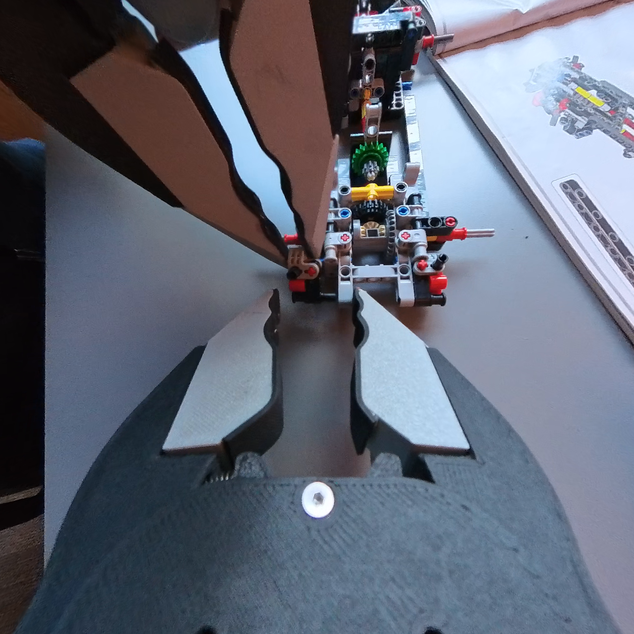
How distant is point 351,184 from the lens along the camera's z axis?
0.585ft

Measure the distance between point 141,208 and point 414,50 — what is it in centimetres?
21.8

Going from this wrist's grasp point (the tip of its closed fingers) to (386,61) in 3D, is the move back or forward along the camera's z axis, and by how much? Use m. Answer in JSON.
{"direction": "forward", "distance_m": 0.024}

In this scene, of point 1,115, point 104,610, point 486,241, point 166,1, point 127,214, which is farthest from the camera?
point 1,115

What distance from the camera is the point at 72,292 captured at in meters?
0.179

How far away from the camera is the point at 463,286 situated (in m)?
0.159

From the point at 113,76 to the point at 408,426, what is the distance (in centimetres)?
11.9

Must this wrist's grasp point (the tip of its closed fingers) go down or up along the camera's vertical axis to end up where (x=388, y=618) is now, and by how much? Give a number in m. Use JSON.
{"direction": "down", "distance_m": 0.056}

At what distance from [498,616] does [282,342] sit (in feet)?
0.431

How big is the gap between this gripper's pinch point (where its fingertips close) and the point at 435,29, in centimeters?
23.1

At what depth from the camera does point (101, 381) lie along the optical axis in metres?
0.159

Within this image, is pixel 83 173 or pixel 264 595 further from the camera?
pixel 83 173

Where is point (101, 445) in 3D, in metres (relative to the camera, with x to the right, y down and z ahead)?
(-0.120, 0.072, 0.148)

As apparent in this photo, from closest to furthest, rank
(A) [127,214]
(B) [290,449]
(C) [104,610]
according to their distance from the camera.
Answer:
(C) [104,610], (B) [290,449], (A) [127,214]

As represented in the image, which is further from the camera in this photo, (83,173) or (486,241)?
(83,173)

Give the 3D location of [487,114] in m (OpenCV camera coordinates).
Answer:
(0.122, -0.145, 0.190)

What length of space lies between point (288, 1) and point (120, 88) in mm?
49

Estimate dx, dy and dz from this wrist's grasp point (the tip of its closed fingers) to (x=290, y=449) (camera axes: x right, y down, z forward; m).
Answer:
(-0.014, 0.084, -0.013)

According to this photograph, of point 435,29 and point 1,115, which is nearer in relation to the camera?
point 435,29

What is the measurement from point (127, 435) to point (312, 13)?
117 mm

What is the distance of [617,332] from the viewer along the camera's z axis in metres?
0.144

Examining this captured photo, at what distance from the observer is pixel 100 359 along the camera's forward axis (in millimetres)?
163

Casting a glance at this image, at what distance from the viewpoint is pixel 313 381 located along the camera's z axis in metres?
0.150

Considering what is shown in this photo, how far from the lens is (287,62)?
7.5cm

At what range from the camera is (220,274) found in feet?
0.573

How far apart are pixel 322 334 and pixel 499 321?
0.101 m

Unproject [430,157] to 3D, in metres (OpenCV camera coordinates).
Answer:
(0.081, -0.114, 0.189)
